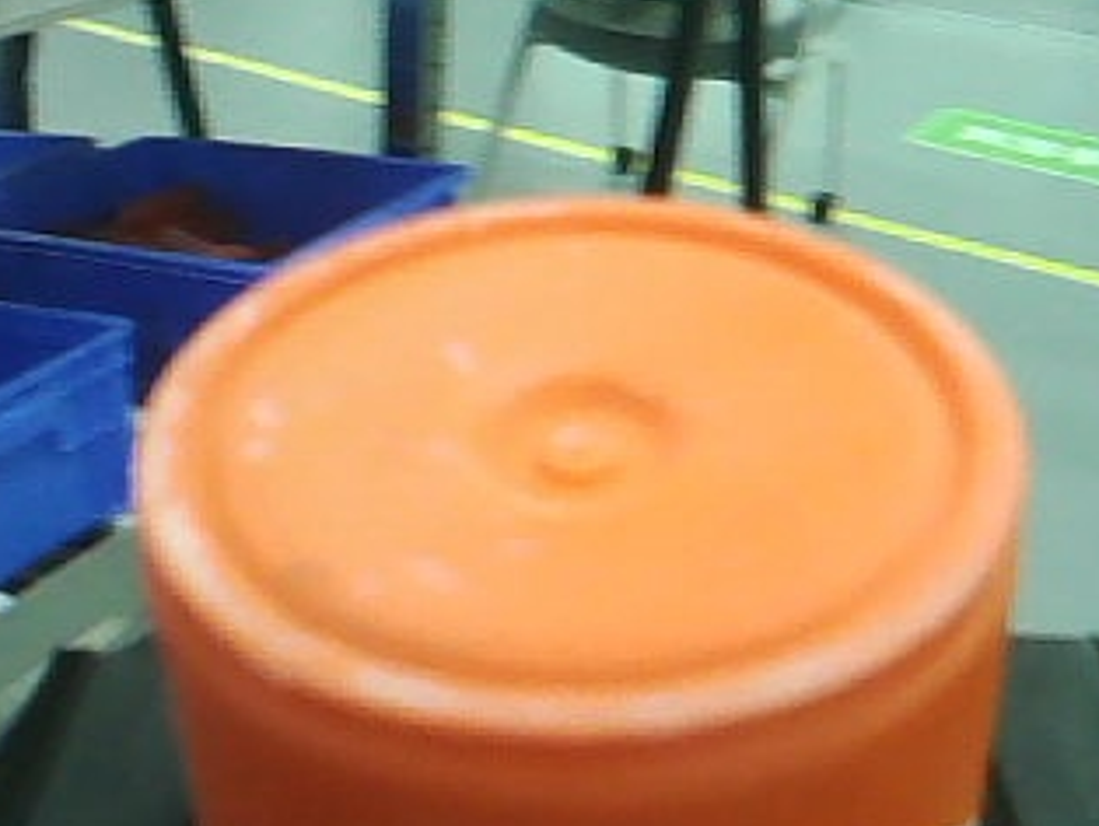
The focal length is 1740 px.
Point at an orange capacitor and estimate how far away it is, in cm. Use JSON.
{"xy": [579, 659], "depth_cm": 7.5}
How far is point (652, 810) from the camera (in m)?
0.07
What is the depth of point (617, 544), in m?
0.08
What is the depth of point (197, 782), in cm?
8.6
